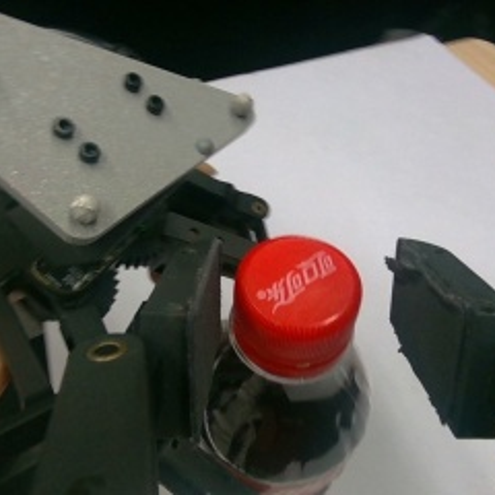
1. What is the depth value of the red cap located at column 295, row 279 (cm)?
10.3 cm
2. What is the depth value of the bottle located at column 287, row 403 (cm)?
12.3 cm
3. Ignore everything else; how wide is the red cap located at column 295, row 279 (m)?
0.027 m
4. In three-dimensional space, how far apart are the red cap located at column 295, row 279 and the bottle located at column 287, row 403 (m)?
0.041 m
